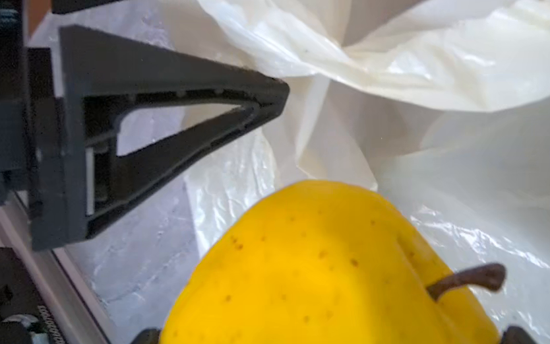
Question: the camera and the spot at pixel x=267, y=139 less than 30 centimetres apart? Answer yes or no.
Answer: Yes

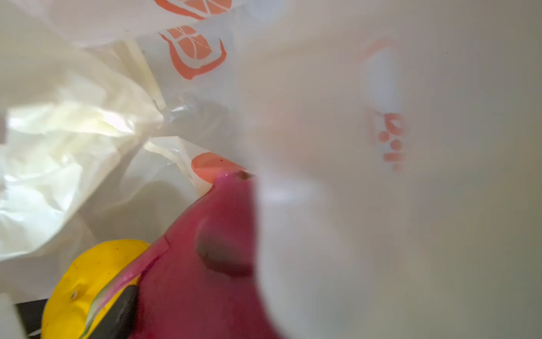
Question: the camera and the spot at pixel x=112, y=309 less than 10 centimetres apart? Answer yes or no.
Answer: Yes

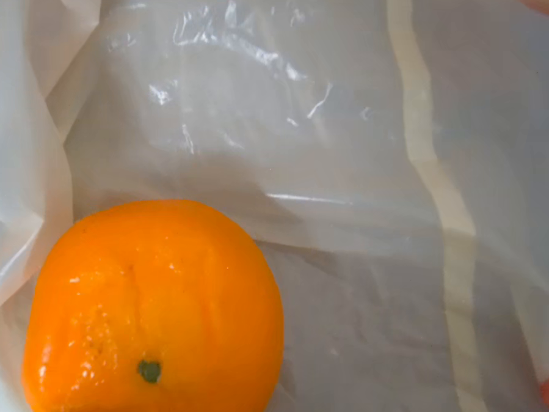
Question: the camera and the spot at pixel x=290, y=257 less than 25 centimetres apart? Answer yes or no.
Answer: Yes

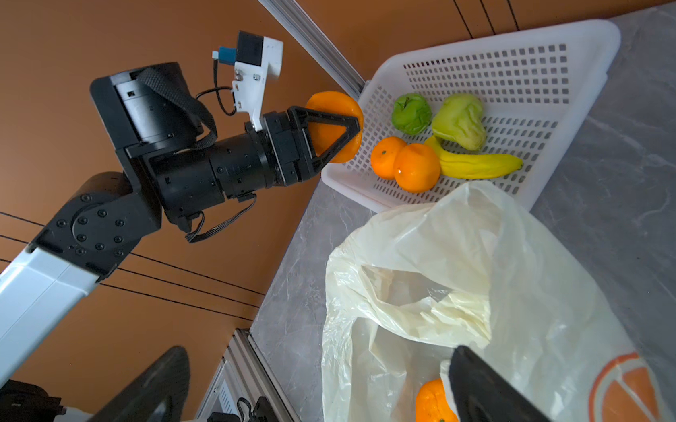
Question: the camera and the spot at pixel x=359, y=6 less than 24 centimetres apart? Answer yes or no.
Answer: No

